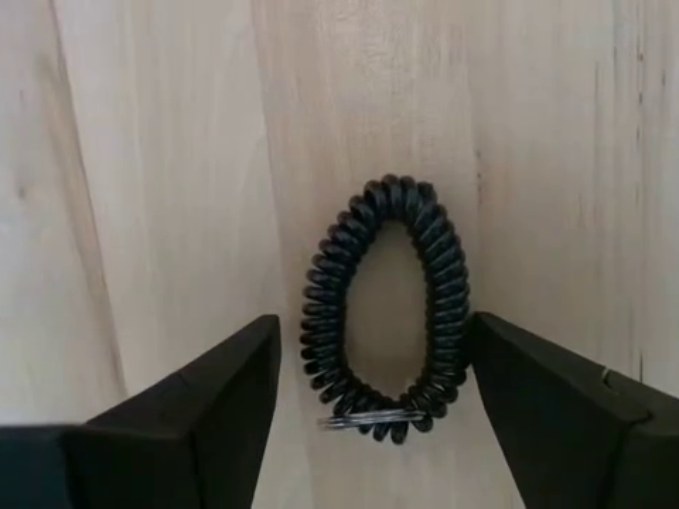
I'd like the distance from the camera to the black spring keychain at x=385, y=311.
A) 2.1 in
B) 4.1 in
B)

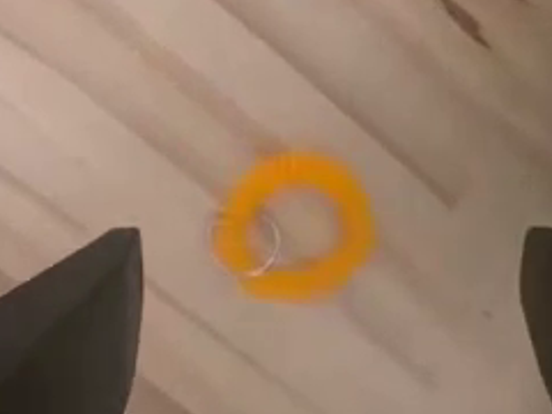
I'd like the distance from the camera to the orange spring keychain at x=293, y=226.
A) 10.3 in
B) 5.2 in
A)

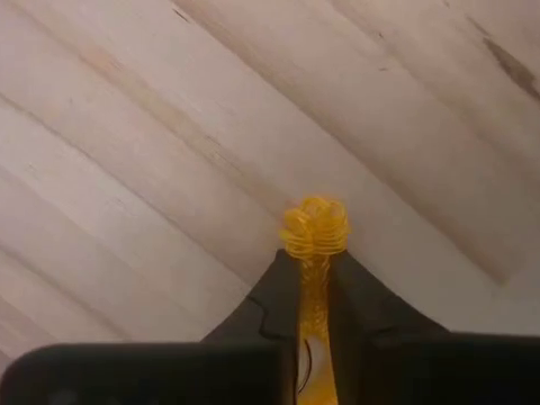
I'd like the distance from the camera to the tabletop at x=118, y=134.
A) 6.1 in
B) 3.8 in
B)

